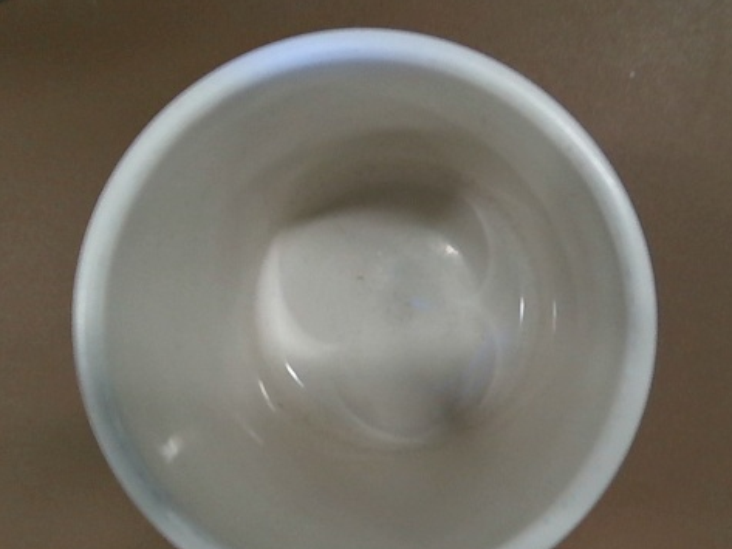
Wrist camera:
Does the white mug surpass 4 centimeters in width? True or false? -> true
